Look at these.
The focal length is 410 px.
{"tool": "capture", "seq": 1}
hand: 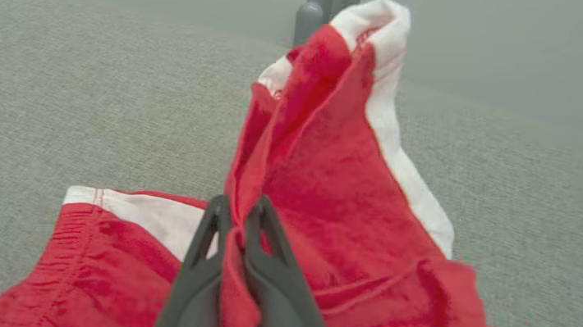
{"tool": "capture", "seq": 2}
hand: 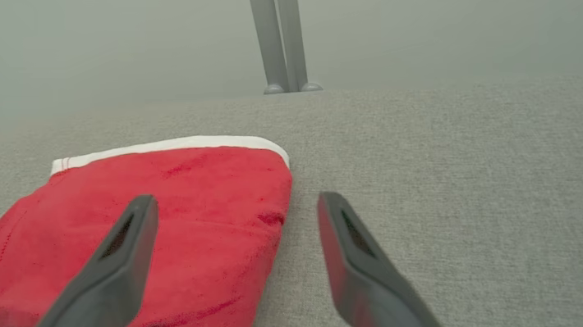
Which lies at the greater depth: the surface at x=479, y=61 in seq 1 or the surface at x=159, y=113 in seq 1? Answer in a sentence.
Of the pair the surface at x=479, y=61 in seq 1 and the surface at x=159, y=113 in seq 1, the one farther out is the surface at x=479, y=61 in seq 1.
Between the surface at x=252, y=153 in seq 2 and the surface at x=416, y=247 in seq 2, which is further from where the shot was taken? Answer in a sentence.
Out of the surface at x=416, y=247 in seq 2 and the surface at x=252, y=153 in seq 2, the one further from the camera is the surface at x=252, y=153 in seq 2.
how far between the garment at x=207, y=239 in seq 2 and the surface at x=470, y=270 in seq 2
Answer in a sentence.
Measured in 3D, the distance from the garment at x=207, y=239 in seq 2 to the surface at x=470, y=270 in seq 2 is 0.130 meters.
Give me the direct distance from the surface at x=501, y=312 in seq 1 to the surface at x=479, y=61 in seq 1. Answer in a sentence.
The direct distance between the surface at x=501, y=312 in seq 1 and the surface at x=479, y=61 in seq 1 works out to 0.449 meters.
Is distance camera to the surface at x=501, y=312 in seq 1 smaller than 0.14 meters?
no
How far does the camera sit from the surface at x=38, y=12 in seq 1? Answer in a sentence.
The range from the camera to the surface at x=38, y=12 in seq 1 is 0.342 meters.
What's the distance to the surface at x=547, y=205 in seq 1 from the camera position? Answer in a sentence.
The surface at x=547, y=205 in seq 1 is at a depth of 0.274 meters.
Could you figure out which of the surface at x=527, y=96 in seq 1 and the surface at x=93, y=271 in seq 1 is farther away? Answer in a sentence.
Of the surface at x=527, y=96 in seq 1 and the surface at x=93, y=271 in seq 1, the one with the larger depth is the surface at x=527, y=96 in seq 1.
